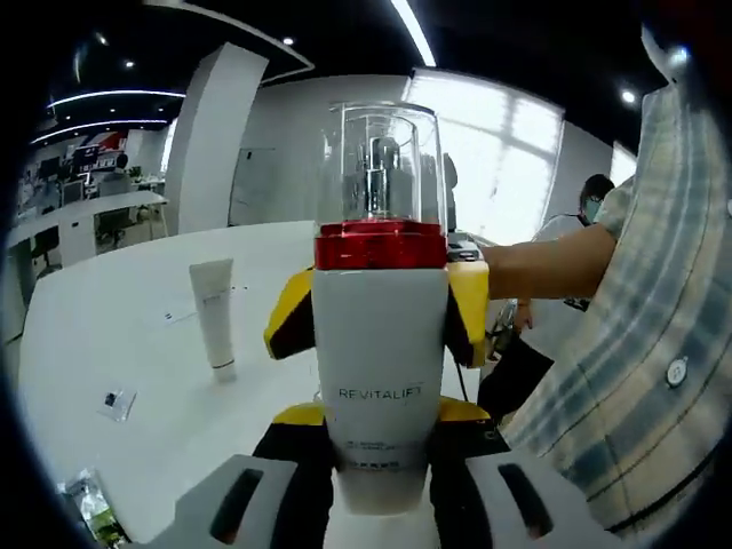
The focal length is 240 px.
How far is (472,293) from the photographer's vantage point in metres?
0.069

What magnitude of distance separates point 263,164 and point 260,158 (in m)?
0.109

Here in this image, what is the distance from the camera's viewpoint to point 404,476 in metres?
0.073

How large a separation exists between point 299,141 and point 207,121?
48.39 inches

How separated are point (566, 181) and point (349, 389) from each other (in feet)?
8.864

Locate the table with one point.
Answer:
(149, 378)

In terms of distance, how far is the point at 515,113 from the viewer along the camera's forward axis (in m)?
1.651

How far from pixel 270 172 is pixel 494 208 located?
9.069 feet

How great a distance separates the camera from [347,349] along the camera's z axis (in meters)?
0.064

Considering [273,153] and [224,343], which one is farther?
[273,153]

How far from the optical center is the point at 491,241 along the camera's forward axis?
2.144 metres

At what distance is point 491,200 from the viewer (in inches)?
80.28

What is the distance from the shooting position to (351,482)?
74 mm

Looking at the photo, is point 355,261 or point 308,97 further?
point 308,97

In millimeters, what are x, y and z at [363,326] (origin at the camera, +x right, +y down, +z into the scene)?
(-4, 10, 63)

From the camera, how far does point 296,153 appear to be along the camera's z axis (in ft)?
8.397

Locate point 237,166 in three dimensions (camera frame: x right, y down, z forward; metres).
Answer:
(-1.958, -1.728, 2.653)

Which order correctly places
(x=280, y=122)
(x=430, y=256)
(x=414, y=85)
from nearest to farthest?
(x=430, y=256) < (x=414, y=85) < (x=280, y=122)
